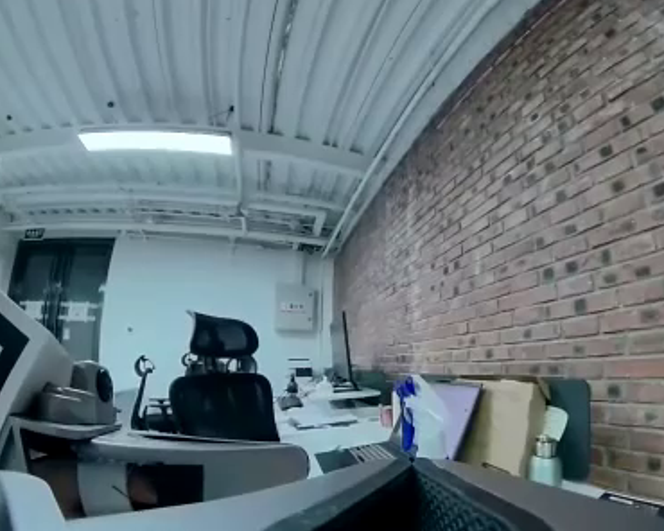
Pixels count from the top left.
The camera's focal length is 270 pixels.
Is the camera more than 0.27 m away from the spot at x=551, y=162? yes
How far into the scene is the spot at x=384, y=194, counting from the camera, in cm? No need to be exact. About 194 cm.
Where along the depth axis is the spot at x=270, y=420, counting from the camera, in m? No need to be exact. Roughly 0.96 m.
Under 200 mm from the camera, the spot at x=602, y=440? no
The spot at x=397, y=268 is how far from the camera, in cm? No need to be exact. Looks like 157 cm.
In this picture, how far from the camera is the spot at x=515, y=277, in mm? That's 722 mm.
